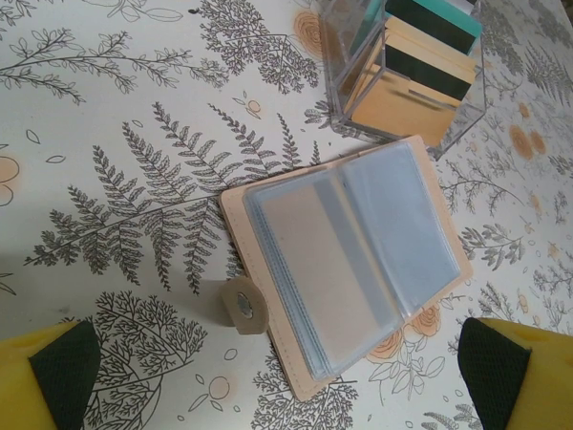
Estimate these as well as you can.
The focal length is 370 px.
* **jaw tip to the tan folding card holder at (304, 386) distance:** 0.094 m
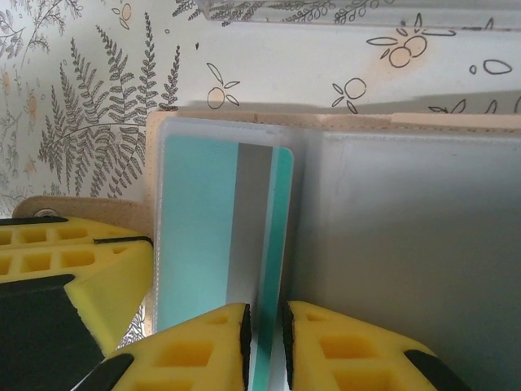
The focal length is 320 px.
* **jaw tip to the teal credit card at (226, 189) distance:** 0.040 m
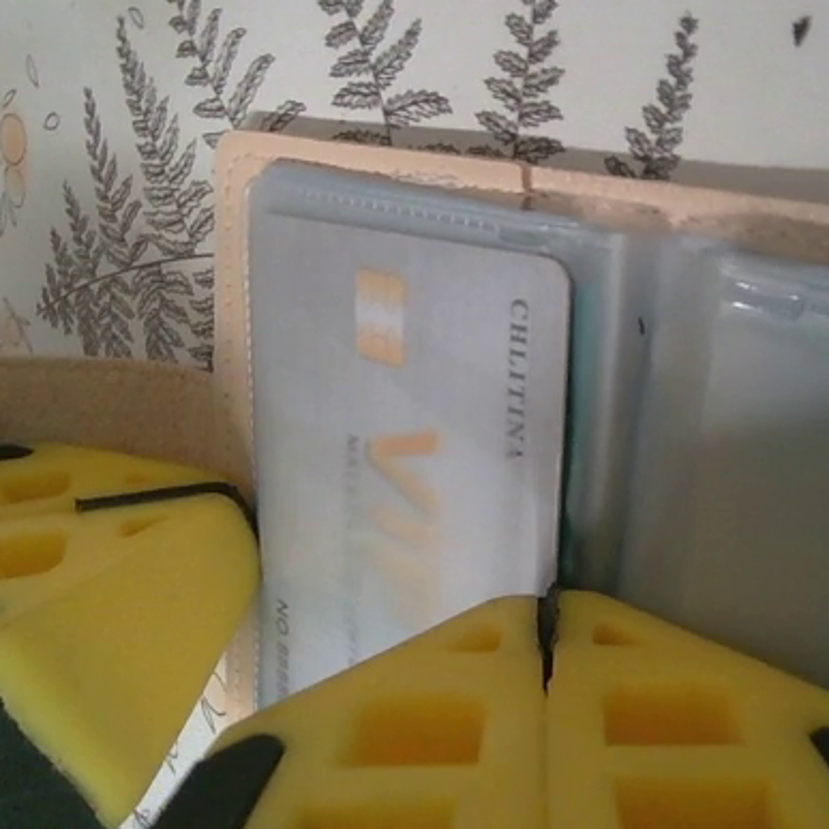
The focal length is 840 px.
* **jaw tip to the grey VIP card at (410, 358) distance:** 0.035 m
